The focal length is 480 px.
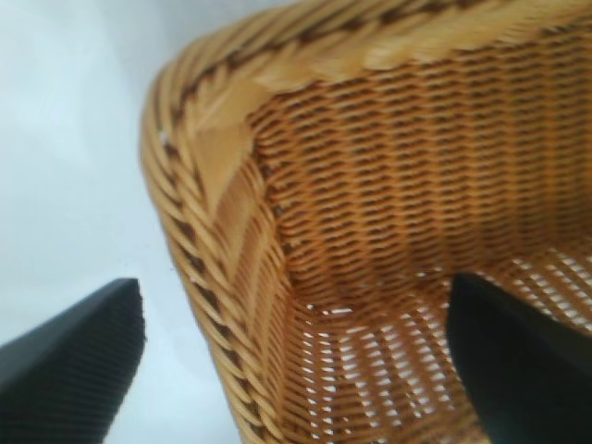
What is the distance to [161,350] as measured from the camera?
0.267 meters

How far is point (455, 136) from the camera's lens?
0.764 feet

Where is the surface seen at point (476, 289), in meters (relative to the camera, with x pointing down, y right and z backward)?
(0.018, 0.040, -0.108)

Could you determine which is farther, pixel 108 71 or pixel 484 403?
pixel 108 71

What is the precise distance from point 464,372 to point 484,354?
0.013m

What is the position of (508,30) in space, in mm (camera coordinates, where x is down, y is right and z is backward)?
(-78, 91, -211)

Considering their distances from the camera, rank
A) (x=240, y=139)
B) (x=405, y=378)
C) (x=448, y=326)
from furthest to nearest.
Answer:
(x=405, y=378), (x=240, y=139), (x=448, y=326)

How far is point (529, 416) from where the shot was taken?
0.287 ft

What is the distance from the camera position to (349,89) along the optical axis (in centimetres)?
21.3

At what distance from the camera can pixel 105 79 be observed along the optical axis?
8.39 inches

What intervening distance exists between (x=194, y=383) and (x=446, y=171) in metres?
0.185

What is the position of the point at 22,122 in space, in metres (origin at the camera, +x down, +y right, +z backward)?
(-0.038, -0.123, -0.212)

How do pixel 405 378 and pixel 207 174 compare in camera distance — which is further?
pixel 405 378

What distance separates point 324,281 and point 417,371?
2.44 inches

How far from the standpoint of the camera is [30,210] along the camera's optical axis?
22.6 centimetres

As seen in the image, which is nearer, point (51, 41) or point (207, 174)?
point (207, 174)

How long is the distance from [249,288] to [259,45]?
0.300 feet

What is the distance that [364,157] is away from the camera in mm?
224

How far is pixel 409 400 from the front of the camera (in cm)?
21.7

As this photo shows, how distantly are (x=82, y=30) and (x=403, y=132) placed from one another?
0.489 feet

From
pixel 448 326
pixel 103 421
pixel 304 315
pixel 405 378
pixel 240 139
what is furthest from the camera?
pixel 304 315

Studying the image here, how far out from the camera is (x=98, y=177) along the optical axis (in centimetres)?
22.7
